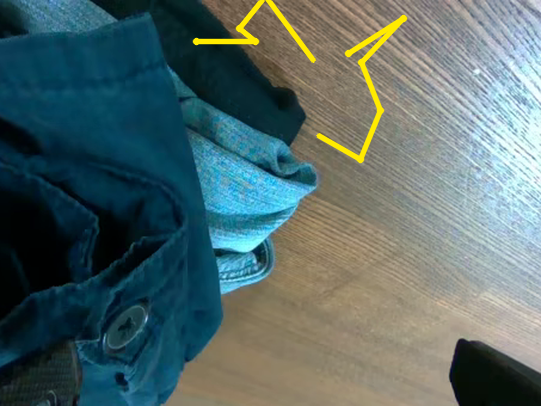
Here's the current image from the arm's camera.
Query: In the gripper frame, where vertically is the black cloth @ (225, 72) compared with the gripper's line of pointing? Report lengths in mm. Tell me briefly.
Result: About 59 millimeters up.
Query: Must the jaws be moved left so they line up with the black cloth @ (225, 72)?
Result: Yes.
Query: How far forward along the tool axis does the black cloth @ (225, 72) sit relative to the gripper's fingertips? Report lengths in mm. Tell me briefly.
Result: Still 85 millimeters.
